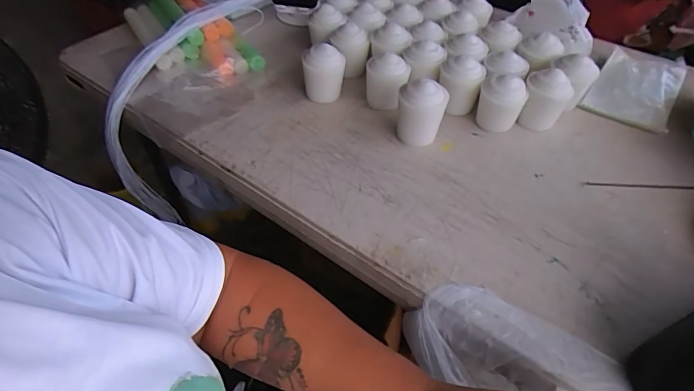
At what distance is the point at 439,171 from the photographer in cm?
49.4

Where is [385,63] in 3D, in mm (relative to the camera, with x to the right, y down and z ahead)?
(48, -168, 535)

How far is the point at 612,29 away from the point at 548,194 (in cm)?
106.9

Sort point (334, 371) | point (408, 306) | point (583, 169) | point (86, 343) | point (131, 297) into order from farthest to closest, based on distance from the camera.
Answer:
1. point (583, 169)
2. point (408, 306)
3. point (334, 371)
4. point (131, 297)
5. point (86, 343)

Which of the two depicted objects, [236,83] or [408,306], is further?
[236,83]

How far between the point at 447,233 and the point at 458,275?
4.9cm

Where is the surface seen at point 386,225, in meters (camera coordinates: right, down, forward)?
(0.041, 0.031, 0.437)

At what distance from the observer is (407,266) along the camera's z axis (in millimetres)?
404

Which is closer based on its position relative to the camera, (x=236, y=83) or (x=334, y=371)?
(x=334, y=371)

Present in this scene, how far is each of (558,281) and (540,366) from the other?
0.286 feet

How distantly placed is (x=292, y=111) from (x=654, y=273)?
444 millimetres

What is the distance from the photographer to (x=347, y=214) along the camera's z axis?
0.446 meters

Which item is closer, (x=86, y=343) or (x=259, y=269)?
(x=86, y=343)

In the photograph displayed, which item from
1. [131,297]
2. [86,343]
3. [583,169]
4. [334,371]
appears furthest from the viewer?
[583,169]

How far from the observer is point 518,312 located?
1.235 ft

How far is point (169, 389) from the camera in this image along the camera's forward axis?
0.228m

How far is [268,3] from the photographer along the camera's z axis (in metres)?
0.714

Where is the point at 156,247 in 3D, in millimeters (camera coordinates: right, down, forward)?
(-134, 37, 296)

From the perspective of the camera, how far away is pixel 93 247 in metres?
0.250

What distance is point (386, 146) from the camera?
0.524m

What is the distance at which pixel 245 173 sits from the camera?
19.39 inches

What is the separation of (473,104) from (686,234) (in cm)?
27.3

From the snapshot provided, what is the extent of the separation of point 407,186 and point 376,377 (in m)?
0.221
